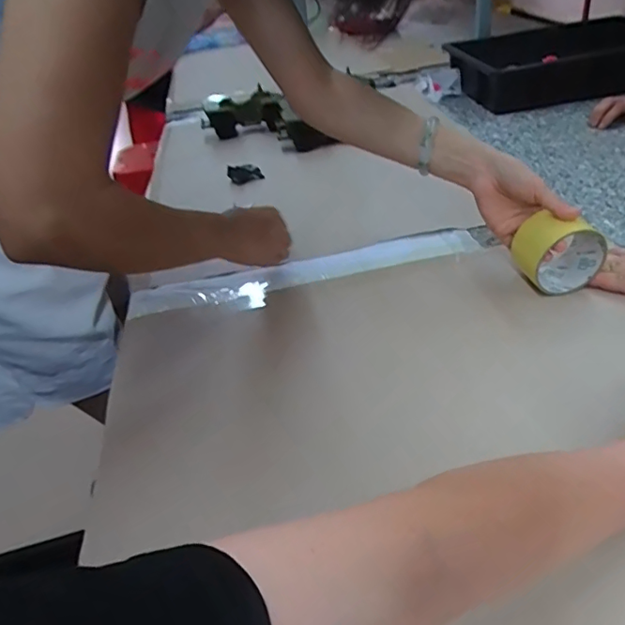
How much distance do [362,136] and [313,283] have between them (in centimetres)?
19.0

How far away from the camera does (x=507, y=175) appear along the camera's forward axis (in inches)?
23.30

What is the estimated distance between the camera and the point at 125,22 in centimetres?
36.3

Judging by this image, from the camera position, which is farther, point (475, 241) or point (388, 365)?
point (475, 241)

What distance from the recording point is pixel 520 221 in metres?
0.61

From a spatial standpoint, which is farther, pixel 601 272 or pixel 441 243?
pixel 441 243

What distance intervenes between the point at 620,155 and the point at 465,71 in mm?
443

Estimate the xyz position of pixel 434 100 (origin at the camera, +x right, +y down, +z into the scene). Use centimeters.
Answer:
(27.5, -47.6, 121.0)

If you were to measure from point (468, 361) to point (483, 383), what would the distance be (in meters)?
0.03

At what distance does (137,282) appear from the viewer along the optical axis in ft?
2.44

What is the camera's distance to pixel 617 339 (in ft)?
1.82

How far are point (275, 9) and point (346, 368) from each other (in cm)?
41.5

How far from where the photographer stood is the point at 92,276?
667 mm

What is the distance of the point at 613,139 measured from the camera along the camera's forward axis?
0.94 m

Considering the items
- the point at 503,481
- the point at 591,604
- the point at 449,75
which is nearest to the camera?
the point at 503,481

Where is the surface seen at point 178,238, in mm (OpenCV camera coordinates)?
(-116, -64, 466)

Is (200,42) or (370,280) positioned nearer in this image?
(370,280)

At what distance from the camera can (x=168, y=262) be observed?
475 mm

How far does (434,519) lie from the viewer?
9.74 inches

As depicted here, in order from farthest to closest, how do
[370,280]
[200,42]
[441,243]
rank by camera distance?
[200,42] → [441,243] → [370,280]

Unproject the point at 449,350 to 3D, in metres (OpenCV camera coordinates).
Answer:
(0.148, 0.041, 0.578)

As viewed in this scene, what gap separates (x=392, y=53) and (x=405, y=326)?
1.22 metres

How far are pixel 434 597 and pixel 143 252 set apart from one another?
33.0cm
